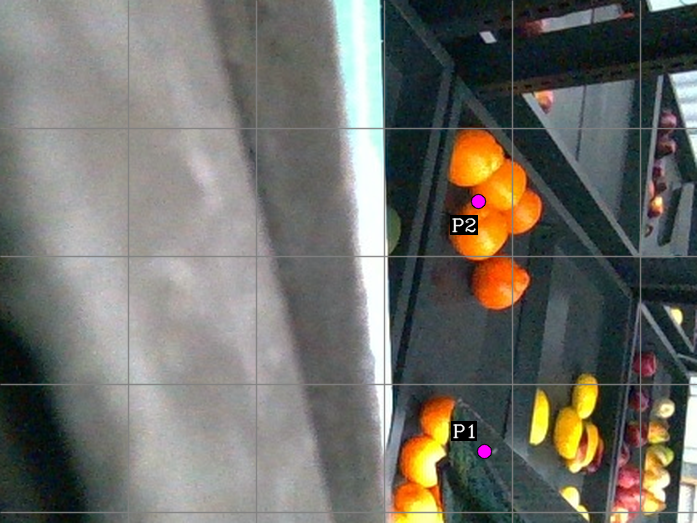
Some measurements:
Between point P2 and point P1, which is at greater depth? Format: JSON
{"estimate": "point P2"}

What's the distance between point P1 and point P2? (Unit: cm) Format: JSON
{"estimate_cm": 95.4}

